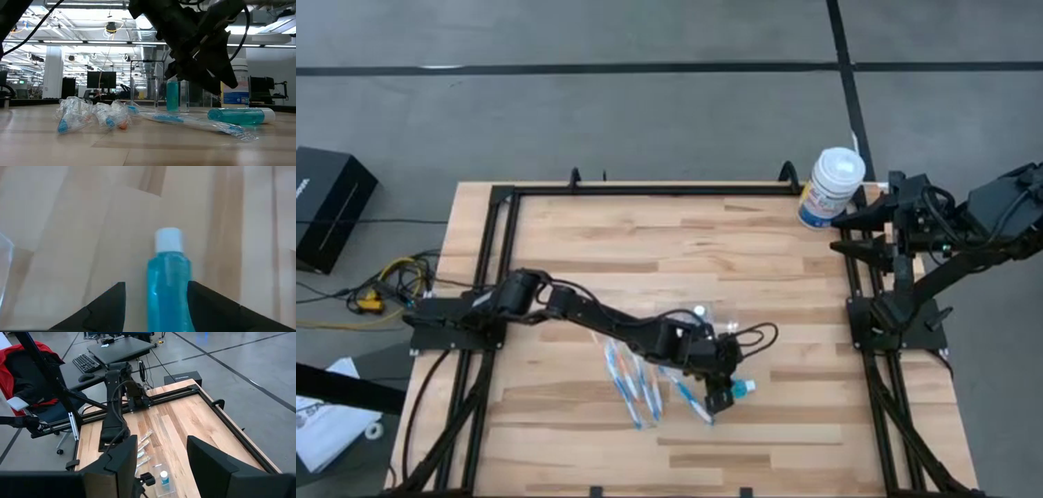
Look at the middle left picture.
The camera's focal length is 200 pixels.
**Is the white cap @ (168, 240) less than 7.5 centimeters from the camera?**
nope

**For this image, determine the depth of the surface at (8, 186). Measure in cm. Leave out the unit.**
15.1

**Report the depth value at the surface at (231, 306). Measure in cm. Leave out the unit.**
7.5

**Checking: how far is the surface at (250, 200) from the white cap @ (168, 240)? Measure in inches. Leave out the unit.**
4.8

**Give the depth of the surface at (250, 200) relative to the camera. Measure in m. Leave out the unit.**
0.214

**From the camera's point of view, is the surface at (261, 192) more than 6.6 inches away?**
yep

